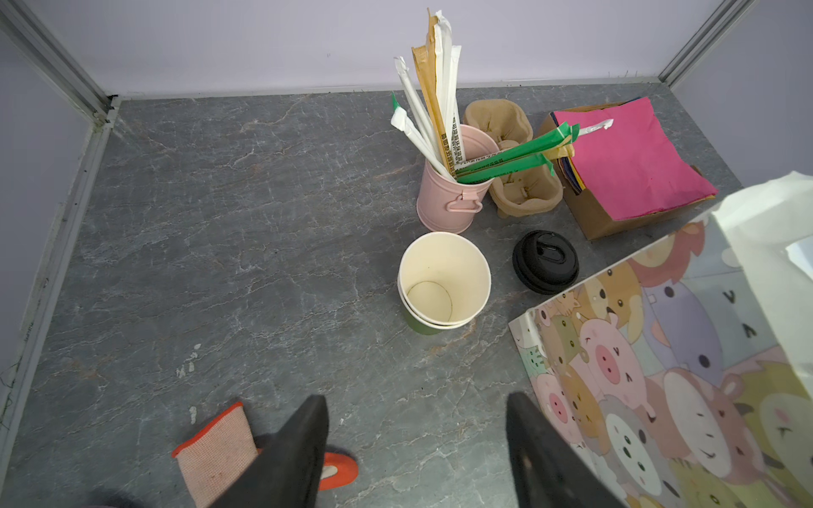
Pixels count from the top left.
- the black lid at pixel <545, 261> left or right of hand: right
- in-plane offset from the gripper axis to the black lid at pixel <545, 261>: right: 187mm and down: 103mm
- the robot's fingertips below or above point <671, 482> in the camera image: above
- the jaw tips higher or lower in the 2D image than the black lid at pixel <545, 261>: lower
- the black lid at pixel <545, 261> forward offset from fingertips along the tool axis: 282mm
